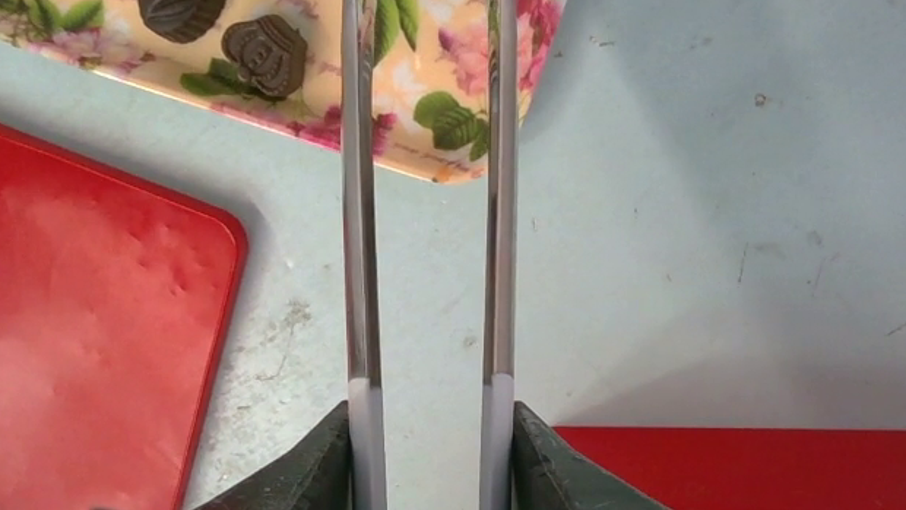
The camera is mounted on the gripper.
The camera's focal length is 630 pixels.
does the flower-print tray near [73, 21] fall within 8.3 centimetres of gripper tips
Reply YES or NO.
NO

